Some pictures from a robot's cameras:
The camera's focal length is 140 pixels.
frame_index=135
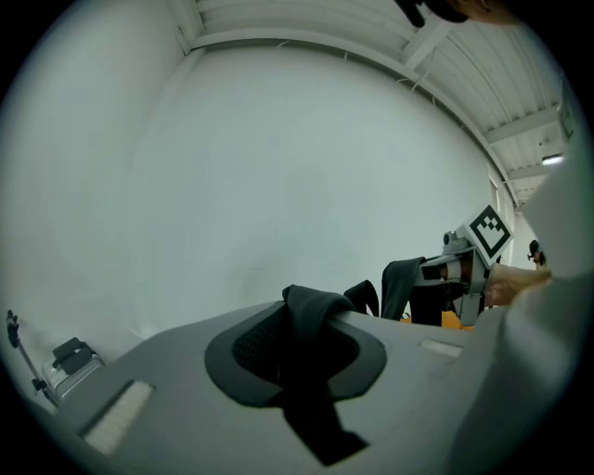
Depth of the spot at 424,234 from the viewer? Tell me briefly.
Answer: Maybe 77.5 cm.
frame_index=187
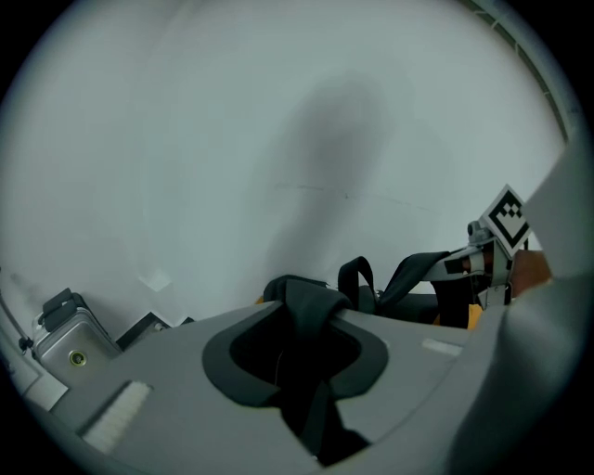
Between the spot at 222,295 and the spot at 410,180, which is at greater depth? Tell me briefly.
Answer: Farther: the spot at 222,295
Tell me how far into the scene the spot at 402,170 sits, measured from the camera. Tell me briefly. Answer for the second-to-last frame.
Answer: About 74.0 cm from the camera.
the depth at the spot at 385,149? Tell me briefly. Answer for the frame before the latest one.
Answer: 72.4 cm, roughly.
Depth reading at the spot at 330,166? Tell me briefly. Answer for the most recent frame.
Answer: Looks like 35.1 cm.
